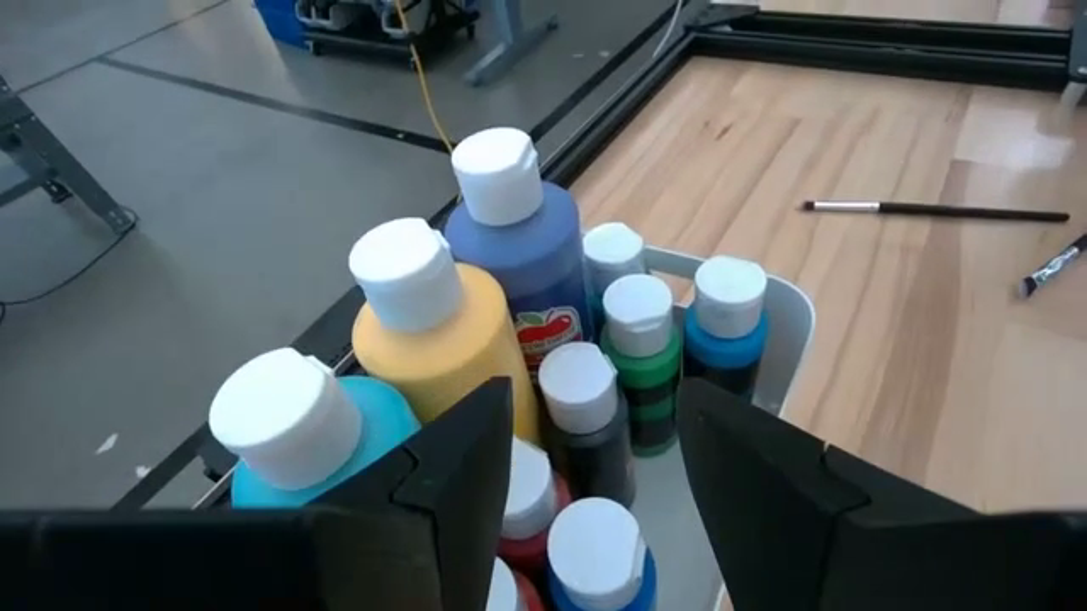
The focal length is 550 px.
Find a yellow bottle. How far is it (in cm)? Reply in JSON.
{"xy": [435, 345], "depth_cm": 15.9}
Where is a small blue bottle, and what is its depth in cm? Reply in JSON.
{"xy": [726, 321], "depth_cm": 21.0}
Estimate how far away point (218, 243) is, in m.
1.970
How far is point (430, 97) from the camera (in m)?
2.500
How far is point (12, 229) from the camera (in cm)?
223.3
